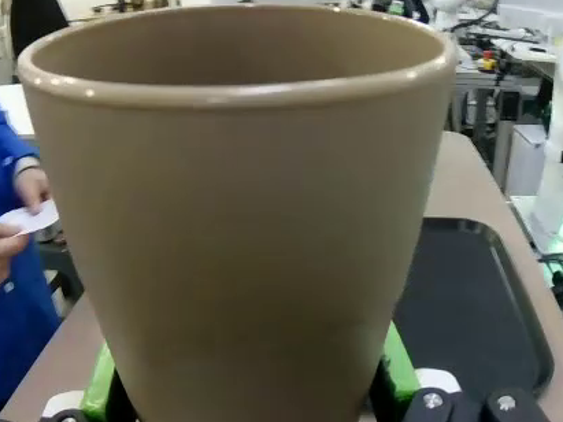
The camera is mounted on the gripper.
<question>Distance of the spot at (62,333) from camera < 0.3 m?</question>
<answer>Nope.</answer>
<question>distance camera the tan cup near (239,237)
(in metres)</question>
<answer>0.064 m.</answer>
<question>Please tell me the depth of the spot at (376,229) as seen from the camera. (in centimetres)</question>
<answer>7.1 cm.</answer>
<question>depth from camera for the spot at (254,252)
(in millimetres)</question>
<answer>66 mm.</answer>
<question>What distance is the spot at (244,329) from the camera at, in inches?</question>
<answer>2.9 in.</answer>
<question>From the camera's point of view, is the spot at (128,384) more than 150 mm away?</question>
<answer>Nope.</answer>
